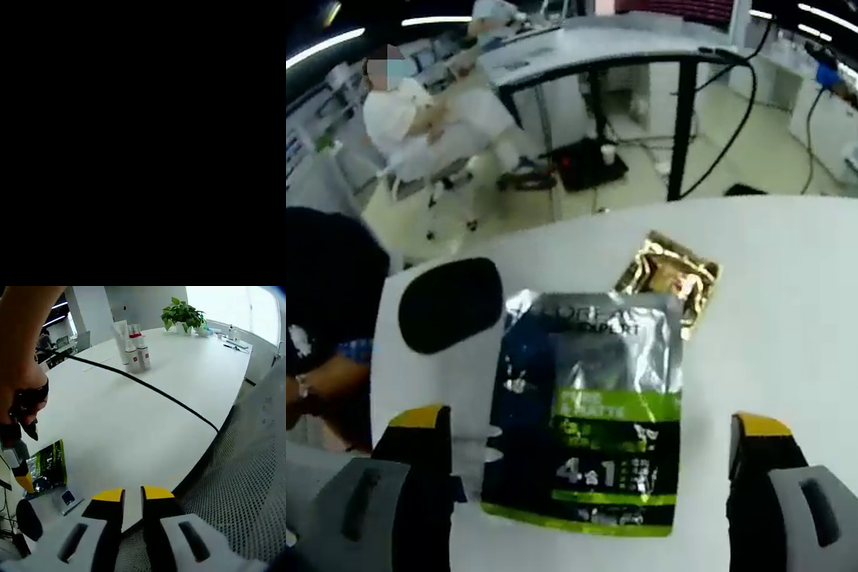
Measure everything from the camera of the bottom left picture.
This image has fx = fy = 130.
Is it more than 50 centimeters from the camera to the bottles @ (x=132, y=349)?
No.
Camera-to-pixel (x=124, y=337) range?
Pixel (x=124, y=337) sits about 31.1 centimeters away.
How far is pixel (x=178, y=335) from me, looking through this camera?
It's 79.0 centimeters away.
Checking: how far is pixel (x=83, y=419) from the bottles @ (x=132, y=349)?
Roughly 25.4 centimeters in a straight line.
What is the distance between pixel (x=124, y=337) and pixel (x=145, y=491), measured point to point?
About 40.1 centimeters apart.
